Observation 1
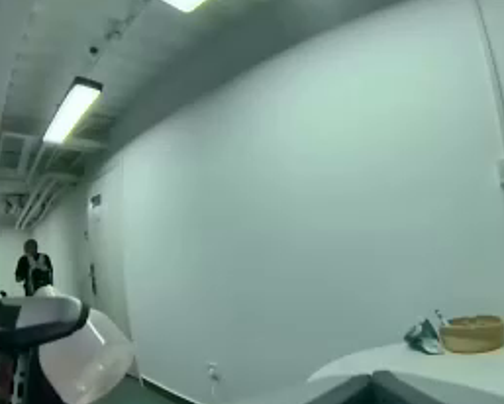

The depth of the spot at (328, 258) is 1.23 meters.
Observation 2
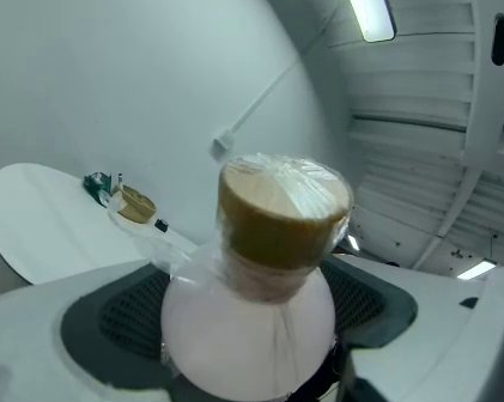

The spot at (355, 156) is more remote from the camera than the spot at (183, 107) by 1.22 meters.
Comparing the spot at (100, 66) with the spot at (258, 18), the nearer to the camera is the spot at (100, 66).
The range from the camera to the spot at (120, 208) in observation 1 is 2.88 meters.
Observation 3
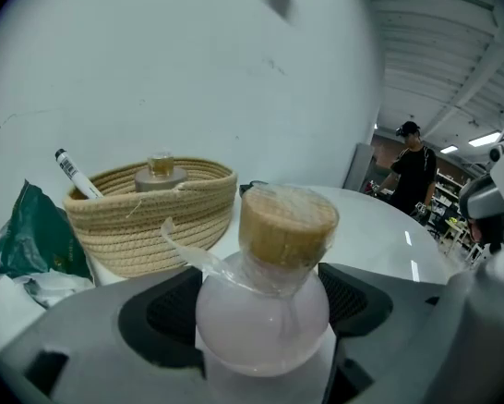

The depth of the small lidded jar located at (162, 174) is 0.15 meters.
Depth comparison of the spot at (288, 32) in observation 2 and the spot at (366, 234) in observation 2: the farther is the spot at (366, 234) in observation 2.
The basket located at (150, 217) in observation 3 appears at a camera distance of 0.11 meters.
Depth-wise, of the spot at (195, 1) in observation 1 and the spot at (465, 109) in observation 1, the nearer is the spot at (465, 109) in observation 1.
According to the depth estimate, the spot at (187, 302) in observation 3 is 0.08 meters from the camera.
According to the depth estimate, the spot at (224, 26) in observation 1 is 1.98 meters from the camera.
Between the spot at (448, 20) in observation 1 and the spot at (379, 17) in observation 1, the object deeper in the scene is the spot at (379, 17) in observation 1.
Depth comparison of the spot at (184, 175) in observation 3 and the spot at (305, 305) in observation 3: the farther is the spot at (184, 175) in observation 3.
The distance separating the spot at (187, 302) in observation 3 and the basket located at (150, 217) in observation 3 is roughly 0.08 meters.
